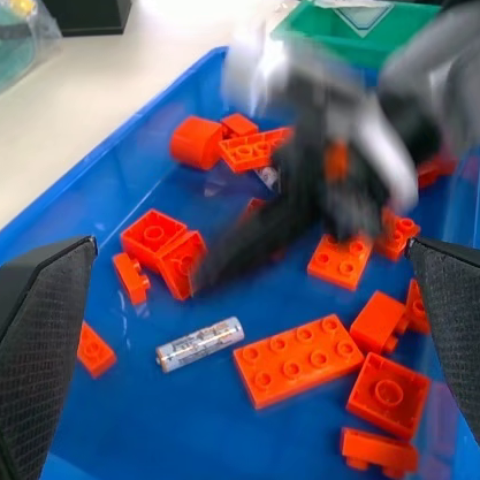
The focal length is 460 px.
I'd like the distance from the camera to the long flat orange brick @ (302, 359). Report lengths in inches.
The depth is 8.8 inches.

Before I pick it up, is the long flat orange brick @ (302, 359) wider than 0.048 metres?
No.

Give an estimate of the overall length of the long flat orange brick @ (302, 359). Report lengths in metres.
I make the long flat orange brick @ (302, 359) about 0.057 metres.

